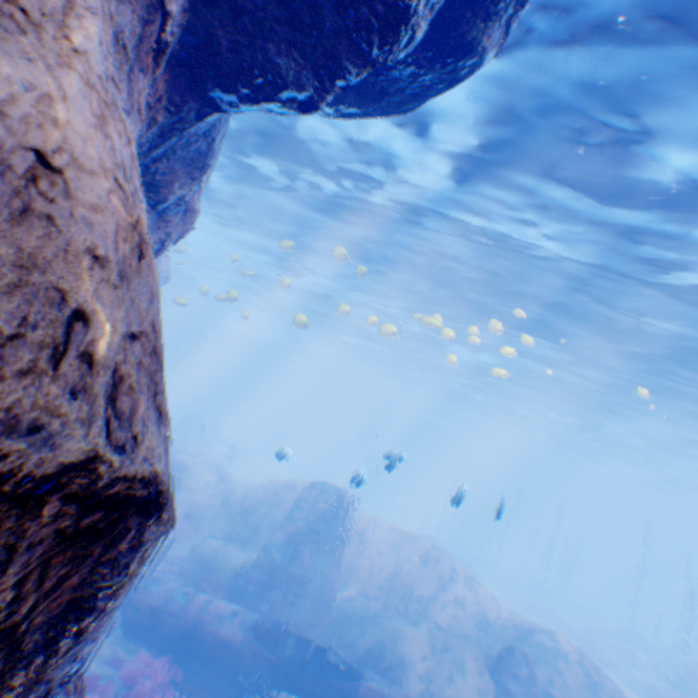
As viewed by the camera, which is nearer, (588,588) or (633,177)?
(633,177)

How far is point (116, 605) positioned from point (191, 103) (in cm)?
388

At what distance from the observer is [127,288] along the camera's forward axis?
2.21m

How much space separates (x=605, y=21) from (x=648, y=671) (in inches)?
1443

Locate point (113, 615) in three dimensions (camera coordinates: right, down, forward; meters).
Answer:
(-0.92, 1.02, 2.34)

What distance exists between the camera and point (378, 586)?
1835 centimetres

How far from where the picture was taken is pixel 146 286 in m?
2.39

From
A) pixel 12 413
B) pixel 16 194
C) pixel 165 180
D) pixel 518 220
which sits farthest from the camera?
pixel 518 220

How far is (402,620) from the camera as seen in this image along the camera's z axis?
14645 millimetres

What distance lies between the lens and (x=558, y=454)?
2489 inches

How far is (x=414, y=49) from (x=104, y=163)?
159 inches

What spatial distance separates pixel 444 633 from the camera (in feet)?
46.8

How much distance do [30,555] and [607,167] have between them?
12.6m

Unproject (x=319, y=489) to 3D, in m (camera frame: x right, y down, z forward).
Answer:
(-0.96, 4.51, 19.21)

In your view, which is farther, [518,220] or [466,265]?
[466,265]

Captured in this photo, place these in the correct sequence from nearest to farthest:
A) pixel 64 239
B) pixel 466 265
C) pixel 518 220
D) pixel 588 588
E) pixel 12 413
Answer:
pixel 12 413 < pixel 64 239 < pixel 518 220 < pixel 466 265 < pixel 588 588

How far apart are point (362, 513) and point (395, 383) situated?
39.8 m

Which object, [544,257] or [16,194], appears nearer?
[16,194]

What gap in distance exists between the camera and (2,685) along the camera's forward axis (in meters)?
1.92

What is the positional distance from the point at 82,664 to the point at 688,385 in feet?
84.9

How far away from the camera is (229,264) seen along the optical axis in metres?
36.1

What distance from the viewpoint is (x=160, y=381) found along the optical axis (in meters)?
2.49

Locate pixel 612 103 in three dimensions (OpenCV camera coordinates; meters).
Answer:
(4.86, -4.55, 9.63)
